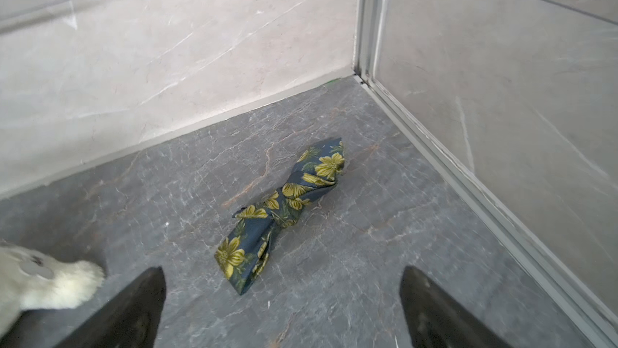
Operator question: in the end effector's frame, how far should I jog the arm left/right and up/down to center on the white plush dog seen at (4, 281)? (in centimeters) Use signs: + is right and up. -26.7, -12.7
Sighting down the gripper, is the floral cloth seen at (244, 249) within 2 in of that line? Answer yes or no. no
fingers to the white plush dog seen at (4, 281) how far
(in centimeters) 30.7
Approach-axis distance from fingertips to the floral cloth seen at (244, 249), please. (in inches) 5.0
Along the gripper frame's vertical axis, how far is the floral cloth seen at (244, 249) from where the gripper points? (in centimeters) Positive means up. -13.4
